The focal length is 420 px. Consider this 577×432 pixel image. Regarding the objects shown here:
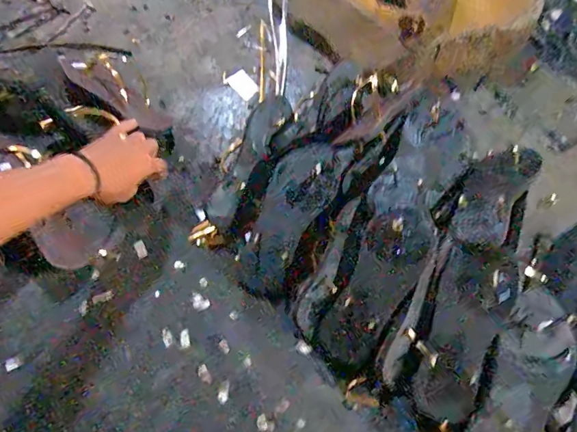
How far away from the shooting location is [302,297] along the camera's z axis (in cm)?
57.7

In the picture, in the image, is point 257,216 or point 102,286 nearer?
point 102,286

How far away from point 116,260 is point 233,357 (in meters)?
0.21

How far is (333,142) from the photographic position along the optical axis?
64.2 cm

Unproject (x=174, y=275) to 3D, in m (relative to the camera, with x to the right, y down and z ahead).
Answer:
(-0.158, 0.083, 0.591)

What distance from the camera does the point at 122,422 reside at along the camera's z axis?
49.1 cm

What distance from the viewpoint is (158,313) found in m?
0.56

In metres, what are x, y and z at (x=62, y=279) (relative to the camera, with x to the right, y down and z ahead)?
(-0.291, 0.081, 0.546)

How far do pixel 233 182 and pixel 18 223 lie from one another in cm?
30.2

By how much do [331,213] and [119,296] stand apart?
309 millimetres

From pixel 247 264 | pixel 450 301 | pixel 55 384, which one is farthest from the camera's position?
pixel 247 264

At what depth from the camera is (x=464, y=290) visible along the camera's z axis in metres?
0.55

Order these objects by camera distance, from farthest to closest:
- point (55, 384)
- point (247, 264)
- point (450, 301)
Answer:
point (247, 264) → point (450, 301) → point (55, 384)

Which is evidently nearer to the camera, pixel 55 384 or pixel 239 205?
pixel 55 384

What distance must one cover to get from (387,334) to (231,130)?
422 millimetres

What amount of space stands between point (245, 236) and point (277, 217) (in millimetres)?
55

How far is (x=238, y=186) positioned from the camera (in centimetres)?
63.8

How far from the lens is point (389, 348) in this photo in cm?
54.3

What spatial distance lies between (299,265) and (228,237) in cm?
11.4

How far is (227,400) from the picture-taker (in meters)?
0.52

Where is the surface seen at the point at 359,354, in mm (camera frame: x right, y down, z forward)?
(91, 177, 542)

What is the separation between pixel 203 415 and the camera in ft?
1.67
